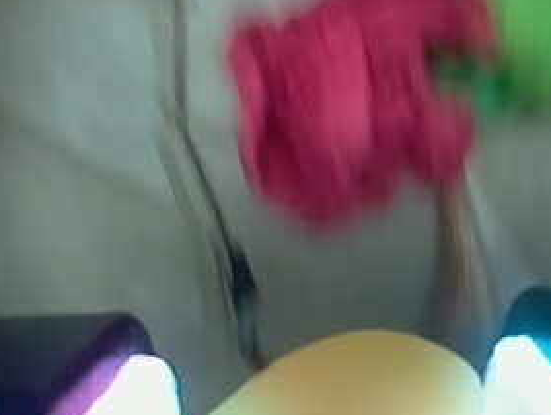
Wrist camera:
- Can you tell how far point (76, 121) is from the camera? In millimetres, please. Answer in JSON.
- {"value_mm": 156}
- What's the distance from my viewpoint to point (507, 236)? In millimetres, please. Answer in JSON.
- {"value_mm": 154}
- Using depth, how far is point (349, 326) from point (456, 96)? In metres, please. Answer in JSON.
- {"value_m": 0.064}
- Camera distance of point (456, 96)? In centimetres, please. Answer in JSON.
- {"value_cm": 13.0}
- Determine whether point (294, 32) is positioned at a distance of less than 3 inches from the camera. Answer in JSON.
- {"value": false}
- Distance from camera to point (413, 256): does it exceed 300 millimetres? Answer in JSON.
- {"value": false}
